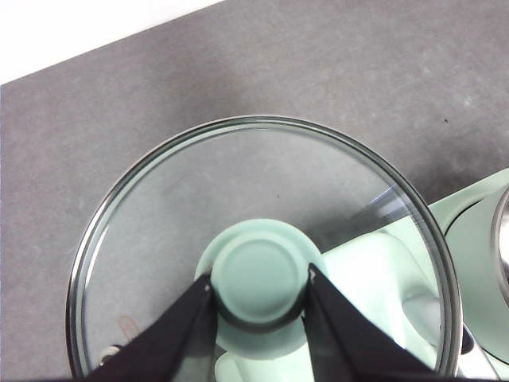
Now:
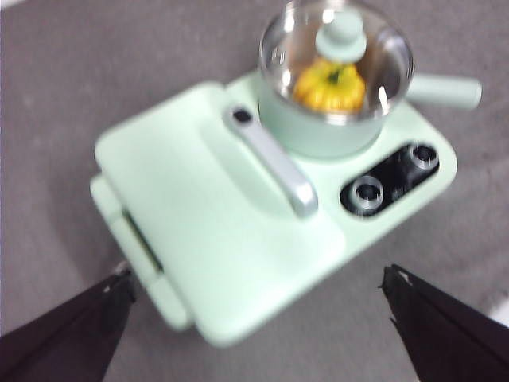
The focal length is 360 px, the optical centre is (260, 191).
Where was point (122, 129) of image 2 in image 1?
hidden
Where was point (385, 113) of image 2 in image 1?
out of view
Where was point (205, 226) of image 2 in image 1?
out of view
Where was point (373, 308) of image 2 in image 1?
out of view
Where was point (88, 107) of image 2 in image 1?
[204, 203]
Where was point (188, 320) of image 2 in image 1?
out of view
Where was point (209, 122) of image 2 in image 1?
[383, 305]
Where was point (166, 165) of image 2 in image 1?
hidden
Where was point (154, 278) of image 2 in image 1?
out of view
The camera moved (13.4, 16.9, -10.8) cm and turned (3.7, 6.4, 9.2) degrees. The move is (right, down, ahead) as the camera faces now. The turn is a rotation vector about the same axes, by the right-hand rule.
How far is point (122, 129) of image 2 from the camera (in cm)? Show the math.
Match in image 1: hidden, so can't triangulate
Depth: about 39.0 cm
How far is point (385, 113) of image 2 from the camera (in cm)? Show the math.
Match in image 1: out of view, so can't triangulate
Depth: about 34.8 cm
